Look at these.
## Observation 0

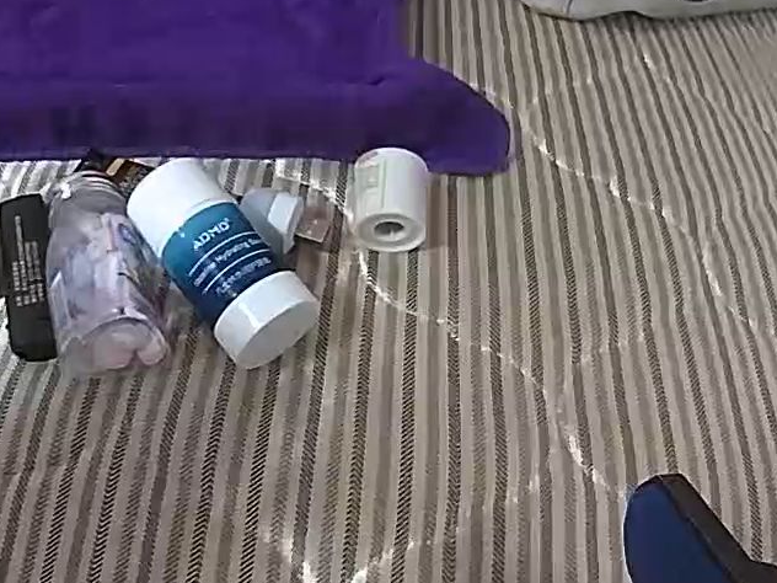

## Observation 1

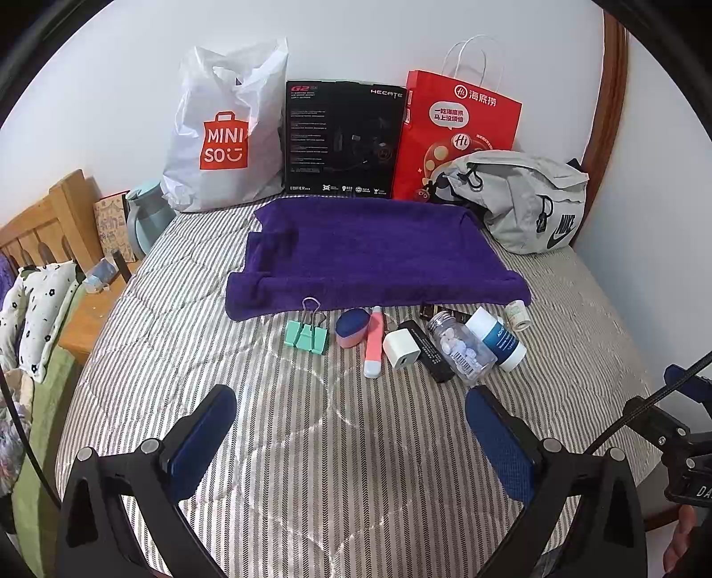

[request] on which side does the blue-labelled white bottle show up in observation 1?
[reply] Right.
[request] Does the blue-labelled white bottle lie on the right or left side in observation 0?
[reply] Left.
